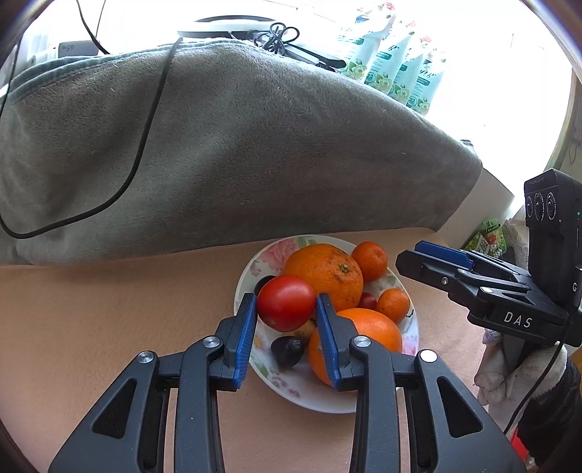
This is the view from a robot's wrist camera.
- Measured side to side, is the red tomato at pixel <286, 302> larger than 0.8 inches? Yes or no?
- yes
- Seen from the camera, which is farther off, the dark plum at pixel <287, 350> or the red tomato at pixel <286, 302>?
- It would be the dark plum.
